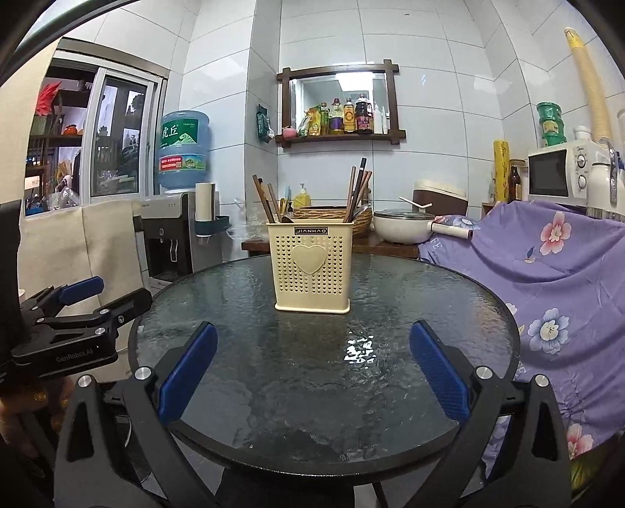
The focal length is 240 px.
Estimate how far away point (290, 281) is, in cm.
41.5
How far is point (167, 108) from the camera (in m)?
1.050
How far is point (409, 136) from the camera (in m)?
1.224
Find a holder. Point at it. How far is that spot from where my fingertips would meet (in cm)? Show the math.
Where the fingertips would meet: at (314, 319), depth: about 12.9 cm
Holder: at (311, 253), depth: about 39.3 cm
Ahead = object depth - fingertip depth = 39.3 - 12.9 = 26.4 cm
Right of the fingertips: about -0.2 cm
Down from the fingertips: about -3.6 cm
Distance = sqrt(ahead^2 + right^2 + down^2) = sqrt(26.4^2 + (-0.2)^2 + (-3.6)^2) = 26.6 cm
